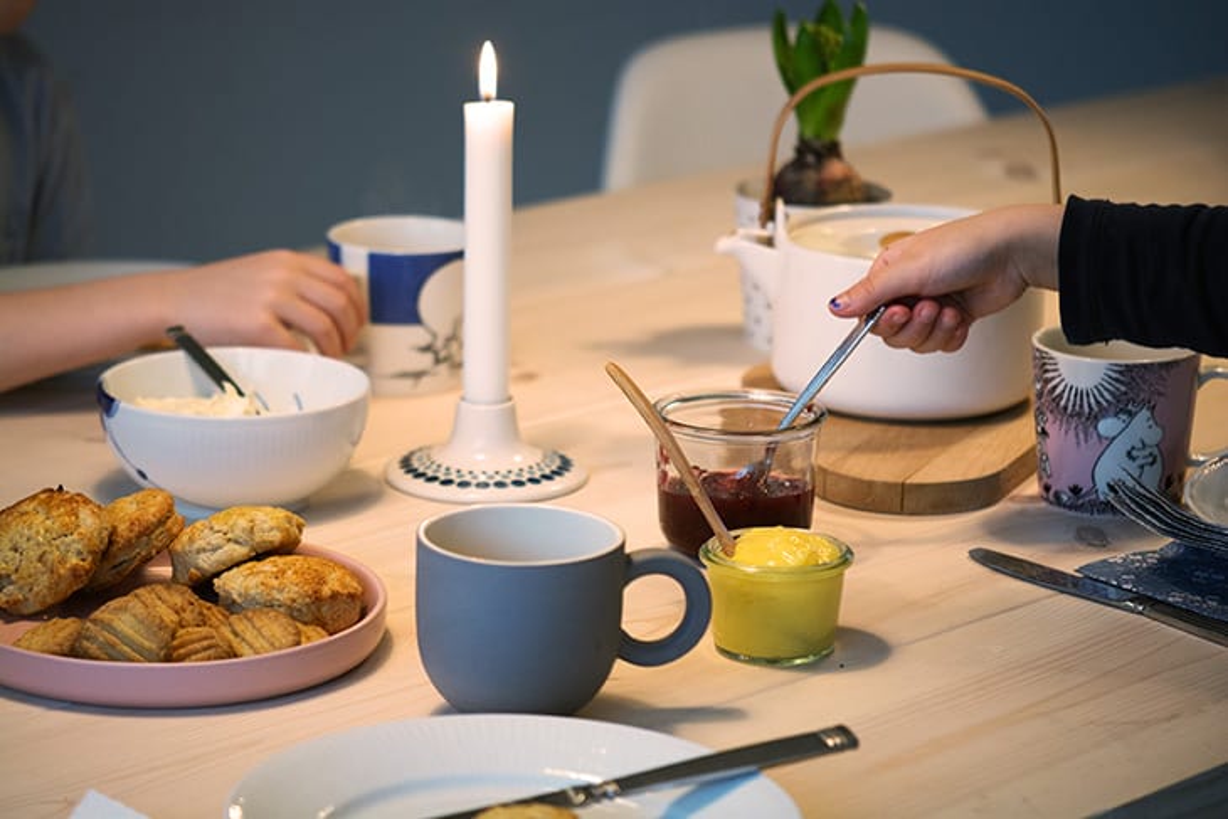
Of the blue-grey mug @ (537, 607) and the white ceramic candlestick holder, the more remote from the camera is the white ceramic candlestick holder.
The depth of the wooden spoon in jar is 125cm.
The white taper candle has a width of 2cm.
